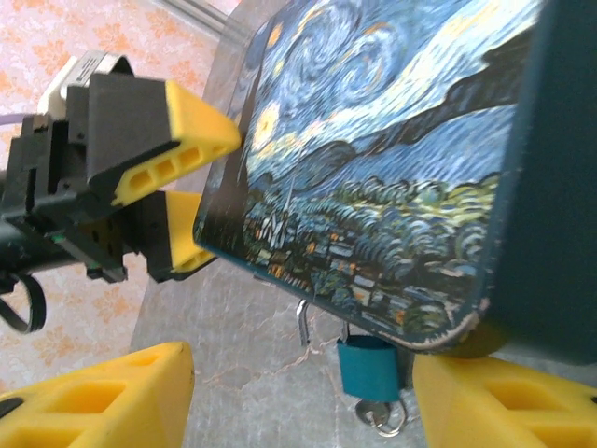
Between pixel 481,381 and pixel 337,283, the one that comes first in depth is pixel 481,381.
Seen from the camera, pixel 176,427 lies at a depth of 8 cm.
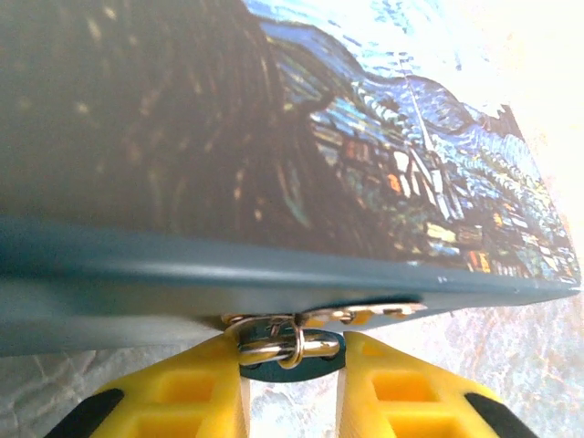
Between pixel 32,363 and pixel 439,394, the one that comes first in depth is pixel 439,394.
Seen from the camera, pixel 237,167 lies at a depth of 5 cm.
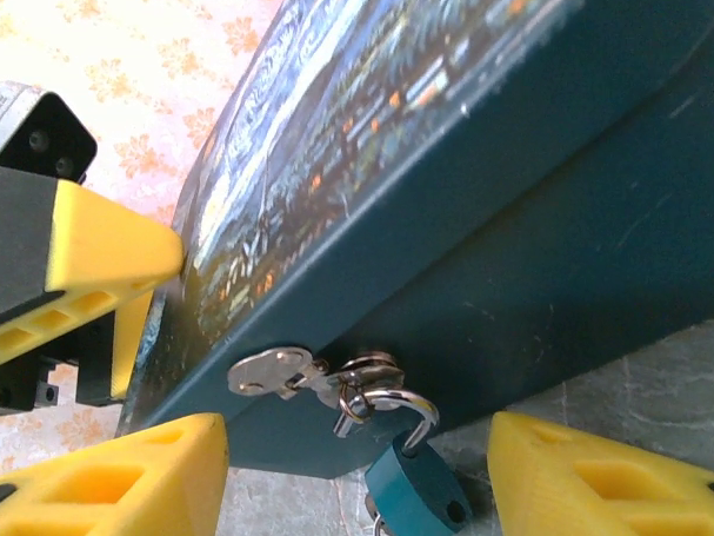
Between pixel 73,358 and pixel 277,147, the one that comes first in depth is pixel 277,147.
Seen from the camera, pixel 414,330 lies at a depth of 9 cm.
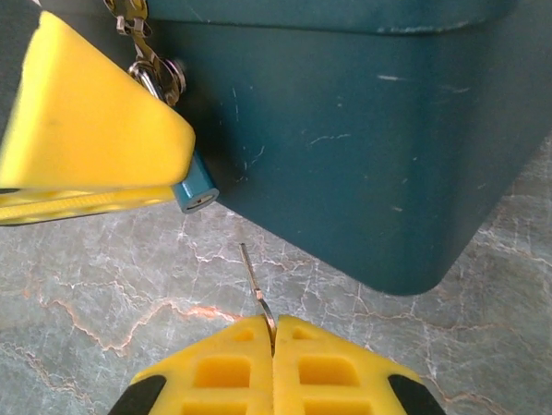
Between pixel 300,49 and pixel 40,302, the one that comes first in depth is pixel 300,49.
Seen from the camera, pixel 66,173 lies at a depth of 7 cm.
